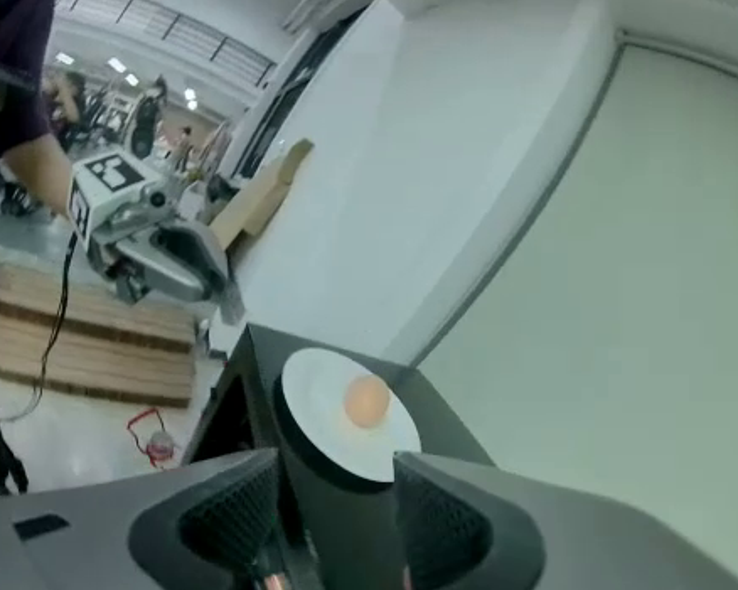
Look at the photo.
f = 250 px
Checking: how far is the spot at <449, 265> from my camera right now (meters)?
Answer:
0.661
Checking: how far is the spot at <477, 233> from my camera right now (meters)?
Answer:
0.652
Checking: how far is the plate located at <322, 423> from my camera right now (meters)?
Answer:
0.191
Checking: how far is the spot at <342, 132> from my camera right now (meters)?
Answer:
1.306
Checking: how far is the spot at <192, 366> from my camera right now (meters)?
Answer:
1.161
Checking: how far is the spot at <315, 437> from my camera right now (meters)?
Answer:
0.175
